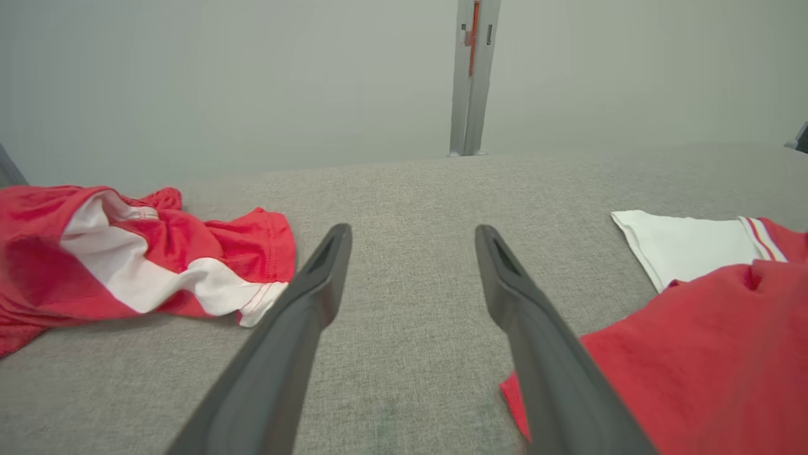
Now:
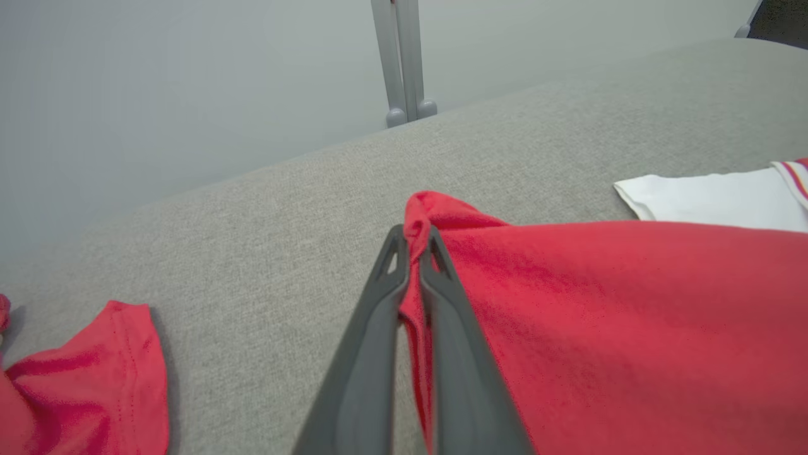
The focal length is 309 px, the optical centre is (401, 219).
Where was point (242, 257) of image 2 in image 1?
[342, 204]
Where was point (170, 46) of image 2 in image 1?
[303, 74]
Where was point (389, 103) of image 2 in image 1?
[450, 148]
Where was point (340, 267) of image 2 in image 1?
[407, 219]
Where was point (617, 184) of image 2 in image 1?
[613, 213]
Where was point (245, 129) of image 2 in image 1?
[335, 145]
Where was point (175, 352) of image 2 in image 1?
[296, 240]
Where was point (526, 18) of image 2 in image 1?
[577, 102]
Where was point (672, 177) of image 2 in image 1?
[655, 213]
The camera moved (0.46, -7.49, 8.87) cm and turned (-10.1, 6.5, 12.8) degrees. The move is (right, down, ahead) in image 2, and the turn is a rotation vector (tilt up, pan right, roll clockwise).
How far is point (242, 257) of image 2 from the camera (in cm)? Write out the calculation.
In image 1: (342, 204)
Lens distortion: small
With the camera's turn undone = (342, 204) rotated by (10.1, -6.5, -12.8) degrees = (295, 166)
Disparity in y = 166 - 257 = -91 px
Pixels from centre = 166 - 219 = -53 px
Depth = (focal length × move down - pixels from centre × move ahead) / disparity = (309 × (-7.49) - (-53) × 8.87) / (-91) = (-2314.41 - (-470.11)) / (-91) = -1844.3 / (-91) = 20.3 cm
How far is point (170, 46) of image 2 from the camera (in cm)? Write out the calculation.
In image 1: (303, 74)
Lens distortion: too large to triangulate
Depth by eye ≈ 41.4 cm
